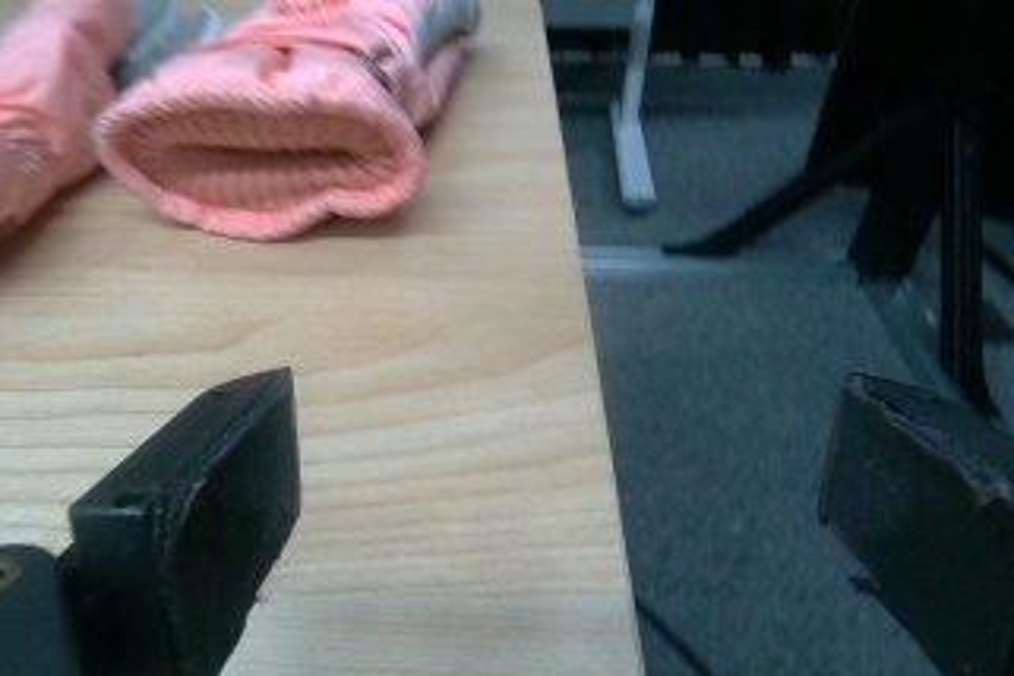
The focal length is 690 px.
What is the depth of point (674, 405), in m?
1.029
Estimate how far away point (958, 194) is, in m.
1.001
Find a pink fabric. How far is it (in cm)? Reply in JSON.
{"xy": [263, 140], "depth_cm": 20.6}
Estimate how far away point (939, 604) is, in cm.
7.3
